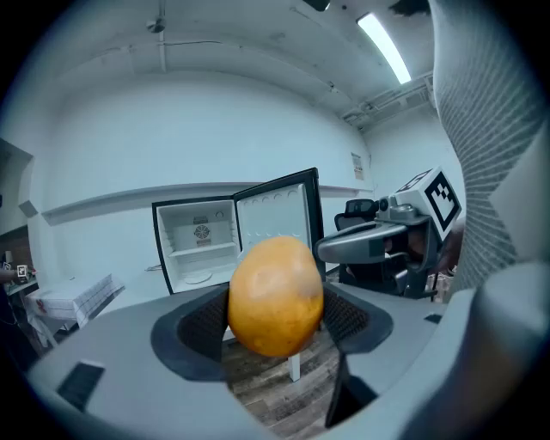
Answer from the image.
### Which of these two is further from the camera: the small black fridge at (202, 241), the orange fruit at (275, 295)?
Given the small black fridge at (202, 241) and the orange fruit at (275, 295), the farther one from the lens is the small black fridge.

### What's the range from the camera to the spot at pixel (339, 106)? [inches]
Relative to the camera, the spot at pixel (339, 106) sits at a depth of 88.1 in.

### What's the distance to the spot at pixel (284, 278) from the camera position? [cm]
The spot at pixel (284, 278) has a depth from the camera of 6.8 cm.

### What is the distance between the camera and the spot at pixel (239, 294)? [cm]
The distance from the camera to the spot at pixel (239, 294) is 7.0 cm.

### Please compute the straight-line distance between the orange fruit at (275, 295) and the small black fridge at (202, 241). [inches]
Straight-line distance, the orange fruit at (275, 295) to the small black fridge at (202, 241): 32.3 in.

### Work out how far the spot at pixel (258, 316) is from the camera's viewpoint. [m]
Along the camera's viewing axis, the spot at pixel (258, 316) is 0.062 m out.

